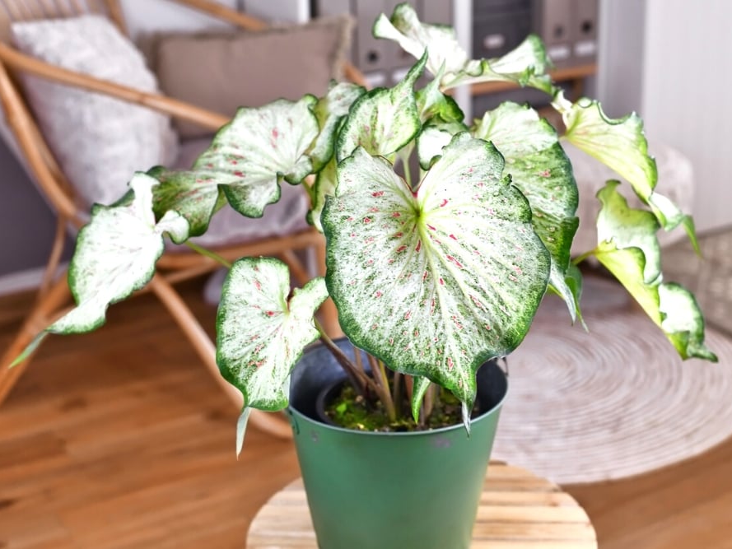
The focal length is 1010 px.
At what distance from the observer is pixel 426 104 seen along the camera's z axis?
2.93 ft

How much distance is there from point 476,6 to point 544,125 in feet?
5.67

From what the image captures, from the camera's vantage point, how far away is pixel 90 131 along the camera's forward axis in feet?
6.19

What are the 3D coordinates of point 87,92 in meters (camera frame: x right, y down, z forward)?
(-0.52, -0.34, 1.90)

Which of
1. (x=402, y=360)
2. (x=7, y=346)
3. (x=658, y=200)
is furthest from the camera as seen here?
(x=7, y=346)

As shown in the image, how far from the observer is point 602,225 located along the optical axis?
0.97 m

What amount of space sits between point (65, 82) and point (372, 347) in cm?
129

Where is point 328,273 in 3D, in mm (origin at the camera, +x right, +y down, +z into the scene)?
(-26, -1, 695)

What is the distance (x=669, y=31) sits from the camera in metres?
2.53

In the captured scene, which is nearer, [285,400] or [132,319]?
[285,400]

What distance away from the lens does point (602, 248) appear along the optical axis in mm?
915

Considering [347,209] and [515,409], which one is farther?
[515,409]

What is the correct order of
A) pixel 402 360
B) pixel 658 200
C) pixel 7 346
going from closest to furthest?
pixel 402 360 < pixel 658 200 < pixel 7 346

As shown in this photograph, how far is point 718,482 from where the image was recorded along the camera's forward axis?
1692 millimetres

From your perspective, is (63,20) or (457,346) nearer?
(457,346)

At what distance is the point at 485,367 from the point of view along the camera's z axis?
1.02m

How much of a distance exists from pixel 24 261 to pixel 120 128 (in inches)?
33.3

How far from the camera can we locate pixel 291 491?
1.14 metres

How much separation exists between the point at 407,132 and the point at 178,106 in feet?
3.37

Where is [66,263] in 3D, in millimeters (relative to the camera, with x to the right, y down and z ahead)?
(-776, -28, 2619)

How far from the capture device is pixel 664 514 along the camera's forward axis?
1.62 metres

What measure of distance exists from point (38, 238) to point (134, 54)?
0.70 m

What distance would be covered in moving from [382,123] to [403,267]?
16cm
